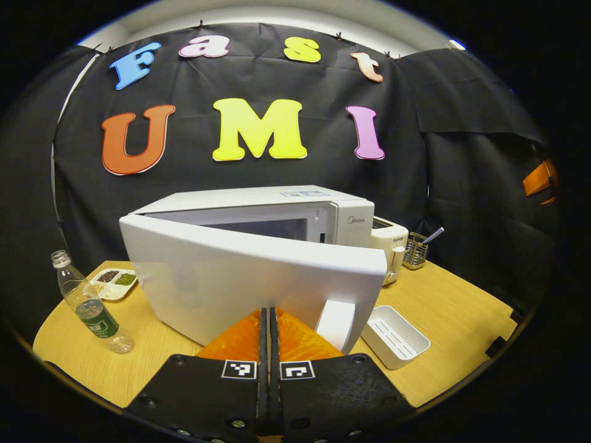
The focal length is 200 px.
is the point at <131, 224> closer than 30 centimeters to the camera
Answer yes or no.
yes

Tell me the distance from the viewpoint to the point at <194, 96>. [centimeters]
52 centimeters

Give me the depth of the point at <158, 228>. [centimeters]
16 centimeters

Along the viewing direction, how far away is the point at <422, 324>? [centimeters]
28 centimeters

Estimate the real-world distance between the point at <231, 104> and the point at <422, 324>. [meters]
0.92 meters

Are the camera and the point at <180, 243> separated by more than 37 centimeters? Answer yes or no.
no

